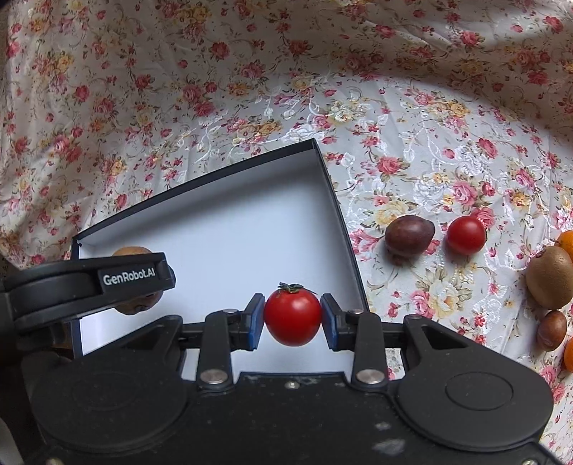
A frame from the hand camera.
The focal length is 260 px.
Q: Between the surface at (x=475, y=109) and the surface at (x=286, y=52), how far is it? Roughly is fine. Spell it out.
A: ten inches
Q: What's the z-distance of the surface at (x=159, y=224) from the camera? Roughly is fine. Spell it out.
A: eleven inches
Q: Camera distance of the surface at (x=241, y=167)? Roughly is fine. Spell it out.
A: nine inches
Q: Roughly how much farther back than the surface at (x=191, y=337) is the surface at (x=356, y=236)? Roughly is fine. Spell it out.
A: six inches
